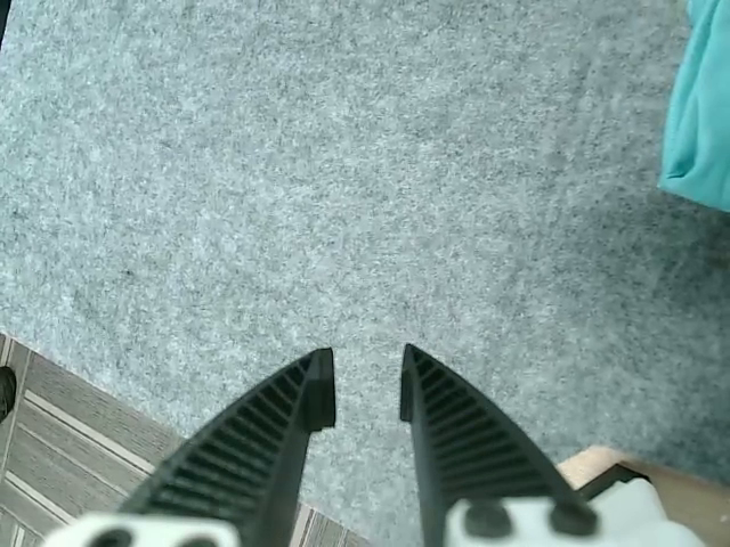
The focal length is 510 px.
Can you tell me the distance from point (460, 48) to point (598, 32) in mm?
59

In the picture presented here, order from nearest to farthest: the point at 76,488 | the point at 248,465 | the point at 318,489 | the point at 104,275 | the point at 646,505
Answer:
the point at 248,465 → the point at 646,505 → the point at 318,489 → the point at 104,275 → the point at 76,488

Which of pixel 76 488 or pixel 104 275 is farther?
pixel 76 488

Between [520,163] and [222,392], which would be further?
[222,392]

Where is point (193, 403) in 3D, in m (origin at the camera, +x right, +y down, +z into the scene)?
(-0.098, 0.074, 0.297)

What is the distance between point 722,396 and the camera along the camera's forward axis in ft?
0.66

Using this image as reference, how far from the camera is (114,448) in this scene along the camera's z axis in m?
1.21

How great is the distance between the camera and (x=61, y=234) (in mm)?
337

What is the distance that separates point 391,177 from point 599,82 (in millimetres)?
98

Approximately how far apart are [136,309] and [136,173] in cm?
8.2

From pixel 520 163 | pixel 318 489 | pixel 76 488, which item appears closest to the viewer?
pixel 520 163

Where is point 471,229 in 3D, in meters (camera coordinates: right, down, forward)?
(0.050, -0.021, 0.238)

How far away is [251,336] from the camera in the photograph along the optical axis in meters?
0.28

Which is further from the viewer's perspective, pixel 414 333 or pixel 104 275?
pixel 104 275

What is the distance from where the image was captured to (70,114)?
0.33 m

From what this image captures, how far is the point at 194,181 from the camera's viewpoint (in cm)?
29.7

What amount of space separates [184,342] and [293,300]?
7.6 centimetres

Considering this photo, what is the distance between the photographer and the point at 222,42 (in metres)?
0.29

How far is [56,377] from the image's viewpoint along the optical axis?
4.218 feet

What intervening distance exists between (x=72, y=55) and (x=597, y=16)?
31.1cm

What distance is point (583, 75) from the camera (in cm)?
22.1

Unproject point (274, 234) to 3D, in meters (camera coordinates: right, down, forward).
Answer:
(-0.048, -0.022, 0.278)
